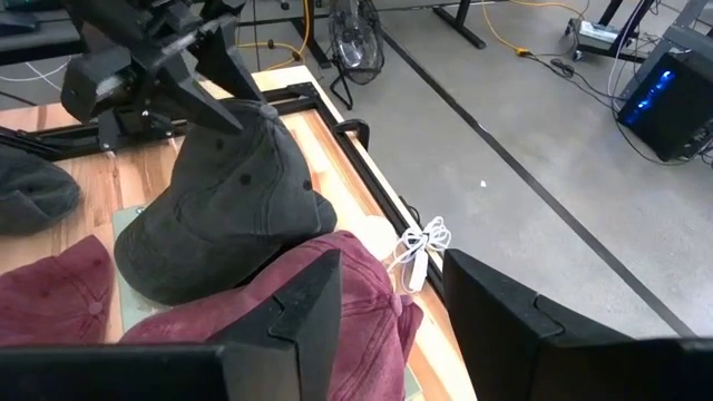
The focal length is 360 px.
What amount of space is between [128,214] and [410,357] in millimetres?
396

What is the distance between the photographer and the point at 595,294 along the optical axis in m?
1.538

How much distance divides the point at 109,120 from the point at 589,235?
1.948m

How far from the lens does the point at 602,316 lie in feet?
4.834

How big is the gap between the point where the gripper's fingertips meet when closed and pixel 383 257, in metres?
0.347

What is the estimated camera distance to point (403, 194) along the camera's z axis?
5.945ft

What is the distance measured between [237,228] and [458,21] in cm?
329.0

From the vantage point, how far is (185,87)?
272mm

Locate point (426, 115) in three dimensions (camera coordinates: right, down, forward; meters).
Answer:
(0.392, -0.532, 2.266)

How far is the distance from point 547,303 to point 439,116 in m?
2.321

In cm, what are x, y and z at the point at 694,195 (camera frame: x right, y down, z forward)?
(187.1, -2.6, 202.0)

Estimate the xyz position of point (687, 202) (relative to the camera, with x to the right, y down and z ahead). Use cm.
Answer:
(179.9, 1.2, 198.1)

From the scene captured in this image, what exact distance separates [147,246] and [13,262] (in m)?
0.366

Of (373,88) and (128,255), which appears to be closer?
(128,255)

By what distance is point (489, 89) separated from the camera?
8.351 feet

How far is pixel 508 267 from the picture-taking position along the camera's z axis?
1.587 meters

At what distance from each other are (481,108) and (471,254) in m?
1.183

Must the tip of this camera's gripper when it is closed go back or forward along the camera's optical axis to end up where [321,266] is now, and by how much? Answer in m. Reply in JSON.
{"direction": "back", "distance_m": 0.018}

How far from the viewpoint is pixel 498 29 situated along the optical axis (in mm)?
3184

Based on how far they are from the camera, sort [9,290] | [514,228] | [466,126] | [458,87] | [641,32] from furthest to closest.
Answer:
[641,32], [458,87], [466,126], [514,228], [9,290]

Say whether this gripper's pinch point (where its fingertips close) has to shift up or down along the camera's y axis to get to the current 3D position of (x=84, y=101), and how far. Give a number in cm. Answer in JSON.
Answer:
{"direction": "up", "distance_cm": 8.1}

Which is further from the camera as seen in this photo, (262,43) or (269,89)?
(262,43)

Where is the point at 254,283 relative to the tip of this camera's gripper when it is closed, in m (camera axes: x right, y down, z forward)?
(-0.097, 0.048, 0.176)

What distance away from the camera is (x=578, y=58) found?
9.634 feet

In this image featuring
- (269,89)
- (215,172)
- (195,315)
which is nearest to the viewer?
(195,315)

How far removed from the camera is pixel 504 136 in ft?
7.247

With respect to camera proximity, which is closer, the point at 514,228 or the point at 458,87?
the point at 514,228
